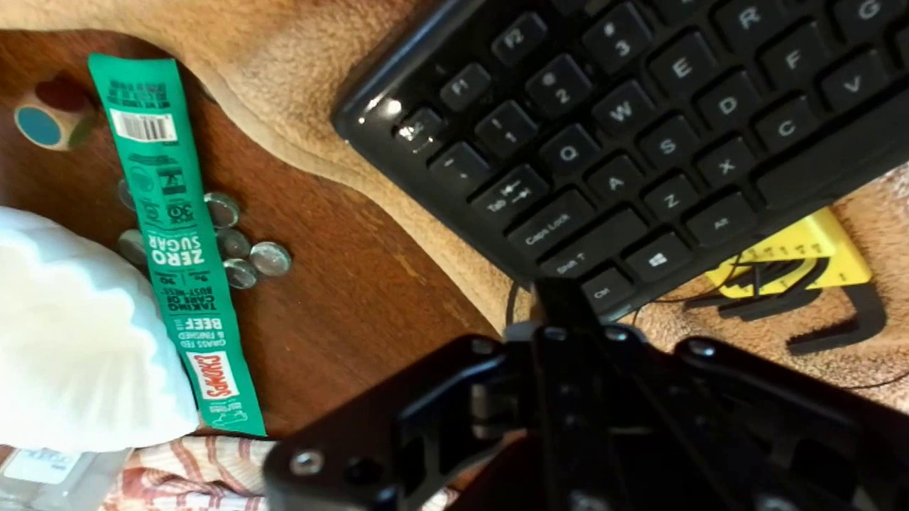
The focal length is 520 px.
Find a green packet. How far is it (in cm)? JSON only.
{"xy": [177, 249], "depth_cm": 23.2}
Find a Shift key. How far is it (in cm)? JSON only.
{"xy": [593, 242], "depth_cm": 18.2}
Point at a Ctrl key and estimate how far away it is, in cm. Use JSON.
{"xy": [603, 289], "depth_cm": 19.7}
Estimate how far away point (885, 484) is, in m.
0.09
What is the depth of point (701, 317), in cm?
25.4
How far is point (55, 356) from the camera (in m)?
0.29
